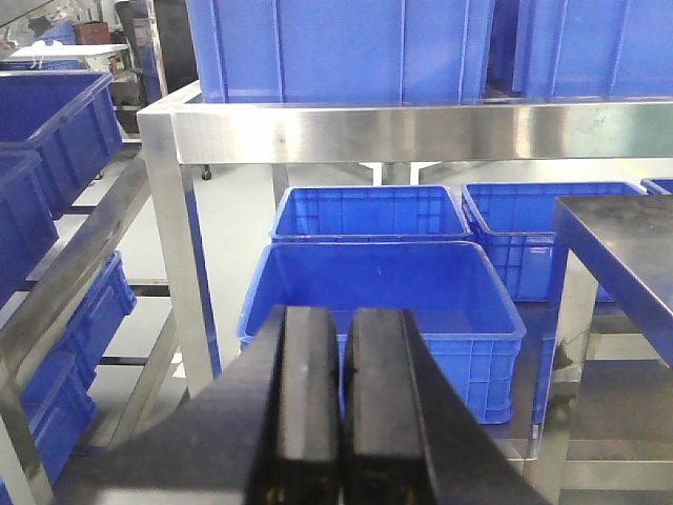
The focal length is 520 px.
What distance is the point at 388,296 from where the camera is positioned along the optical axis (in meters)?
1.035

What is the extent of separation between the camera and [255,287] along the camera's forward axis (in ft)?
2.843

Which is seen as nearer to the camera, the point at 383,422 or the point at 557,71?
the point at 383,422

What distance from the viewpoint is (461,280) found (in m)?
1.015

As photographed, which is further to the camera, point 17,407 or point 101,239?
point 101,239

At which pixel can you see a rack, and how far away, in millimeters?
(88, 238), 880 millimeters

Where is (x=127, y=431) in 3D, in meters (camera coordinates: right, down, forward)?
(-0.404, 0.417, 1.074)

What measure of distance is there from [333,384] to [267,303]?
2.742 feet

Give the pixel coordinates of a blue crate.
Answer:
[379, 301]

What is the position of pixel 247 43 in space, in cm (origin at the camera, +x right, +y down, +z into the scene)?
(-8.4, -20.4, 56.9)

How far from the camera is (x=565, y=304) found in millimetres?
593

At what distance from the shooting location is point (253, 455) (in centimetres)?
6.5

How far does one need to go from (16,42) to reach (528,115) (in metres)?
0.649

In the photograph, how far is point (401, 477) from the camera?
0.233ft

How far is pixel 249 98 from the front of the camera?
0.590 meters

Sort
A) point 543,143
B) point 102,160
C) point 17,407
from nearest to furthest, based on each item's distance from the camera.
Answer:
1. point 543,143
2. point 17,407
3. point 102,160

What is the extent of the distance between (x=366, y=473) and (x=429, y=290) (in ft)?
3.213

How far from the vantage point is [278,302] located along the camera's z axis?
3.215 ft

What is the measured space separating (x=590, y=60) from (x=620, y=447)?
0.587 metres
